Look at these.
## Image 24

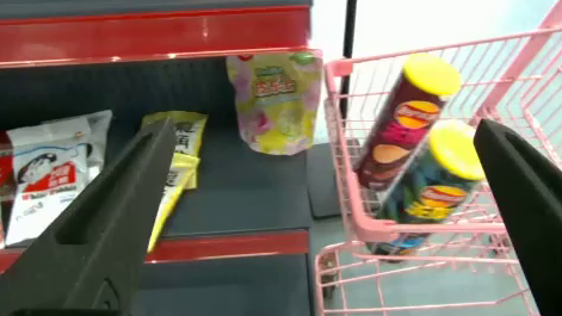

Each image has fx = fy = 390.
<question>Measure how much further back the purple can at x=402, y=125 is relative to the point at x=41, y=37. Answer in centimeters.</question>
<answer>14.5</answer>
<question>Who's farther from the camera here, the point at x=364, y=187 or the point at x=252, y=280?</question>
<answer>point at x=252, y=280</answer>
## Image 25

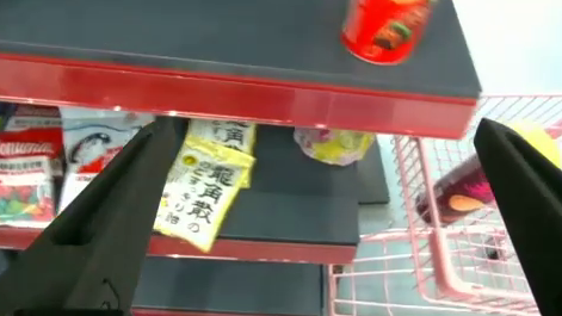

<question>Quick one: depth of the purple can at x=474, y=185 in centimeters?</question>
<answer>52.0</answer>
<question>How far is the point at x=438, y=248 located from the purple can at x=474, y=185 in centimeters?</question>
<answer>10.6</answer>
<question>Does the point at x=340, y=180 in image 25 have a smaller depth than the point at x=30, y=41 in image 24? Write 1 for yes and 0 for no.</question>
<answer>0</answer>
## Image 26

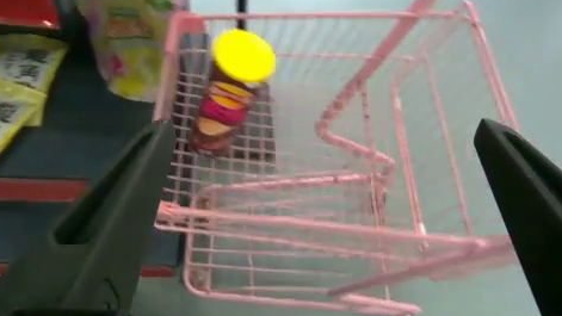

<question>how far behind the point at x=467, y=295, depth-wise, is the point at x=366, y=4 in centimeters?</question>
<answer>51.1</answer>
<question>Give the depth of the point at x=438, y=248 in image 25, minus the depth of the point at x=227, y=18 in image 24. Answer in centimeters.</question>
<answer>13.7</answer>
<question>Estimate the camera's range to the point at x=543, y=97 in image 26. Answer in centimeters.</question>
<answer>161.2</answer>
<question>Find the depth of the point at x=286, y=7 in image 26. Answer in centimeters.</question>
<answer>163.5</answer>
